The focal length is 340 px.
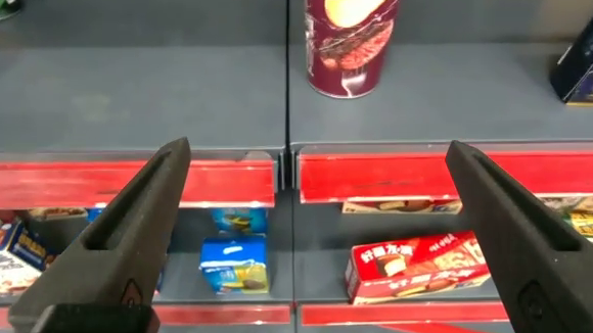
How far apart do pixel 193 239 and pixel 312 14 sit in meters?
0.544

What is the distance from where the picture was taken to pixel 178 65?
1.077ft

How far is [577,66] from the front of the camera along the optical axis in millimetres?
272

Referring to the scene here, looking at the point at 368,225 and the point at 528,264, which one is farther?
the point at 368,225

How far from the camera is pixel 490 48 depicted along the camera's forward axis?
1.105 ft

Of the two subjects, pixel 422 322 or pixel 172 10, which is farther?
pixel 422 322

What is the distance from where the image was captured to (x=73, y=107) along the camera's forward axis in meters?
0.294

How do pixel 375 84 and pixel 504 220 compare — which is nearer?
pixel 504 220

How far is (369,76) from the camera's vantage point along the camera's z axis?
0.922 ft

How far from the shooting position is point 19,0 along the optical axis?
387mm

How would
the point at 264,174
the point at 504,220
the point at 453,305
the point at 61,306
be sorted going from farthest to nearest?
1. the point at 453,305
2. the point at 264,174
3. the point at 504,220
4. the point at 61,306

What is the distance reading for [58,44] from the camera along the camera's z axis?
0.353 metres

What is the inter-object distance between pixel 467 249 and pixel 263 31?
1.478 feet

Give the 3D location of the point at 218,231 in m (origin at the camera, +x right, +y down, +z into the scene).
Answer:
(-0.160, 0.132, 0.682)

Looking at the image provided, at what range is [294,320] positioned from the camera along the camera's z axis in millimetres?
623

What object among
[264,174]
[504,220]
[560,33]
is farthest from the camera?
[560,33]

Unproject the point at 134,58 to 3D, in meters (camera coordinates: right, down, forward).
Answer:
(-0.165, -0.110, 0.336)

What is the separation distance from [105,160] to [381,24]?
0.781ft

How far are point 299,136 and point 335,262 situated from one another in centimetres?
44.0

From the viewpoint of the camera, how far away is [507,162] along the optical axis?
263 mm

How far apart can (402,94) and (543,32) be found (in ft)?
0.646

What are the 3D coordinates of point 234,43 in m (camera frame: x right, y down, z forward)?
(-0.066, -0.130, 0.350)

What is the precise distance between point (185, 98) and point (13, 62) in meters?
0.195
